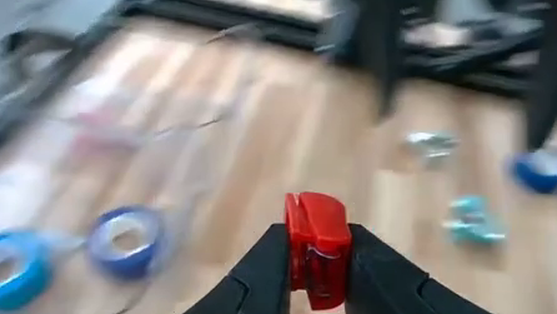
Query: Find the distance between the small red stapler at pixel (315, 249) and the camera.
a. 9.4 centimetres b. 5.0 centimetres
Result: a
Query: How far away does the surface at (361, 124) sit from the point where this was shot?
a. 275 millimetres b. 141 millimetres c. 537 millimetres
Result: c
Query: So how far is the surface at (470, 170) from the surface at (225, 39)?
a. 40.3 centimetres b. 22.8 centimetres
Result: a
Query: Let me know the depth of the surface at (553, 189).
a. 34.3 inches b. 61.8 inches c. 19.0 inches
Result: c
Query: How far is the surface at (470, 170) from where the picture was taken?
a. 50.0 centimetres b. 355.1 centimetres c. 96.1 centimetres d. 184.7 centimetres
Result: a
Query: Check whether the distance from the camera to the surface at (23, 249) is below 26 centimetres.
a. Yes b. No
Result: b
